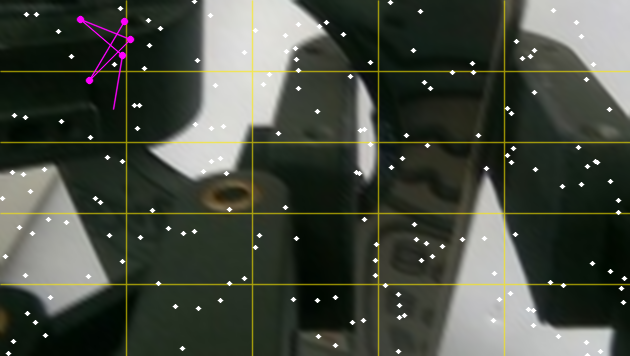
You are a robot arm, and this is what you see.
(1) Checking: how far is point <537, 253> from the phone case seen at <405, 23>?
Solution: 33mm
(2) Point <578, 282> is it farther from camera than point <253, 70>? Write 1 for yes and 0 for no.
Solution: 0
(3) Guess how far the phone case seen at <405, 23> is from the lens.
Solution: 83mm
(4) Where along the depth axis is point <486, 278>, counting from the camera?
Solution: 215mm
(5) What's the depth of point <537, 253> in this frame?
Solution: 84mm
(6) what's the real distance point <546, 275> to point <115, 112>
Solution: 59mm
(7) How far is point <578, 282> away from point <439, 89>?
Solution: 29mm
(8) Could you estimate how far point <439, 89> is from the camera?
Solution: 89mm
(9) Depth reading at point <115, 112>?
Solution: 94mm
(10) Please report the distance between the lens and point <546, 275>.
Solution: 81mm
